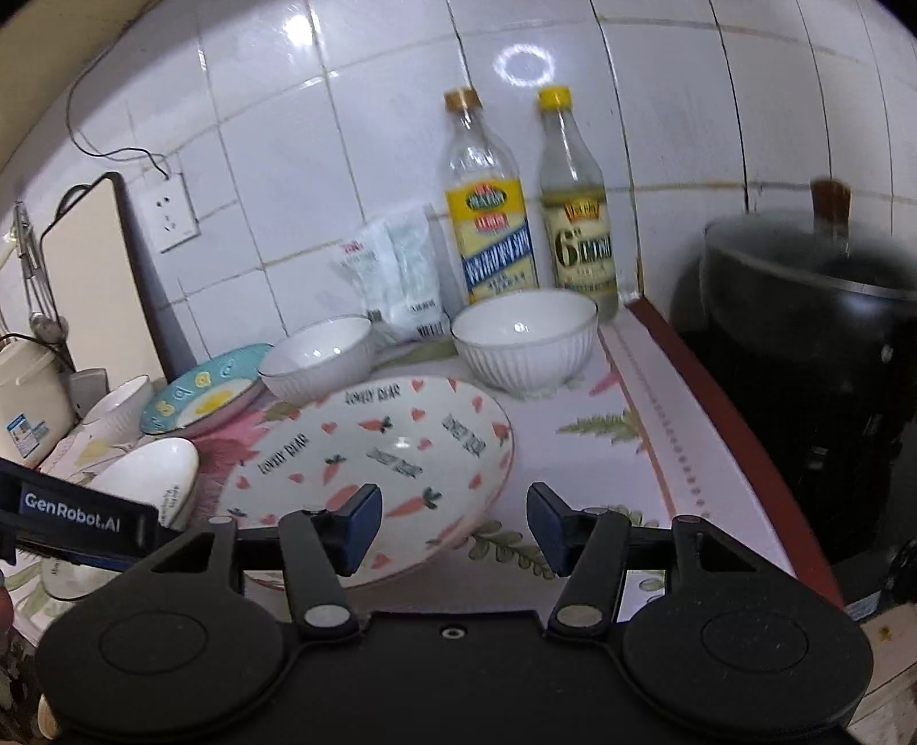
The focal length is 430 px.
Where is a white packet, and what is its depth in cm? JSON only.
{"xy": [390, 262], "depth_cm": 43.8}
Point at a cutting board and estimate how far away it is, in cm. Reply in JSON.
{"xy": [113, 321], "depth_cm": 50.0}
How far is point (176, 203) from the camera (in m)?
0.437
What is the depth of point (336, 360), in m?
0.345
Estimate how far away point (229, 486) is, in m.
0.264
